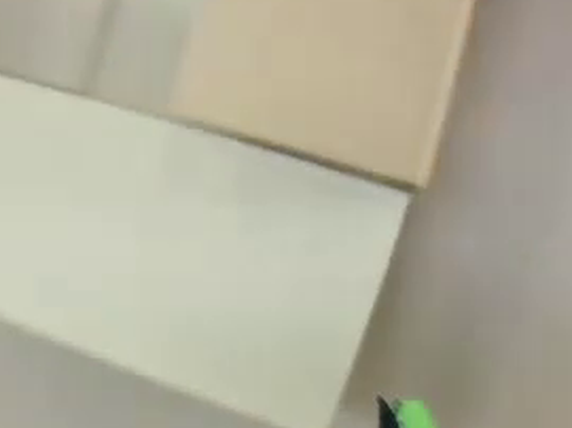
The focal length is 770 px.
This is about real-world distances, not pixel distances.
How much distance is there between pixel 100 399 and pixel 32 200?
0.17 m

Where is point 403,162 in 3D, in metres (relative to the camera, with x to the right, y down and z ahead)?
(0.054, -0.023, 0.347)

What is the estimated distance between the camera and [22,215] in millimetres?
392

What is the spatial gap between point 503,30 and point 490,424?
23.7 centimetres

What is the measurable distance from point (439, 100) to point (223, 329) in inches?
5.99

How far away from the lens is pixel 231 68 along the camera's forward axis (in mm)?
337

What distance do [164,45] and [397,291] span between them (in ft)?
0.69

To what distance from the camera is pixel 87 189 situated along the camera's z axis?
38.3 centimetres

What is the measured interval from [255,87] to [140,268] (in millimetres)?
111

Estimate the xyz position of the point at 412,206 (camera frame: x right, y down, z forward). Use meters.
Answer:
(0.076, -0.005, 0.462)

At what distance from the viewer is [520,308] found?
0.45m

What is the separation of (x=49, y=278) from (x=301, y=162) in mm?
145

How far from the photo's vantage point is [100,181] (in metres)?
0.38

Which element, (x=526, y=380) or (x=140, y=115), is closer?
(x=140, y=115)

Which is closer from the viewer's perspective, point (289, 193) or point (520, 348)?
point (289, 193)

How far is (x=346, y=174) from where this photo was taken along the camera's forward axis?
36.2 cm

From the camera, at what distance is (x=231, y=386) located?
383 mm

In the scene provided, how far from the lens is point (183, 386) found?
0.39m

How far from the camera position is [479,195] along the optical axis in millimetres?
455

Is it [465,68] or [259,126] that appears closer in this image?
[259,126]

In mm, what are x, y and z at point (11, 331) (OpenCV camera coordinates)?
(-186, 81, 500)
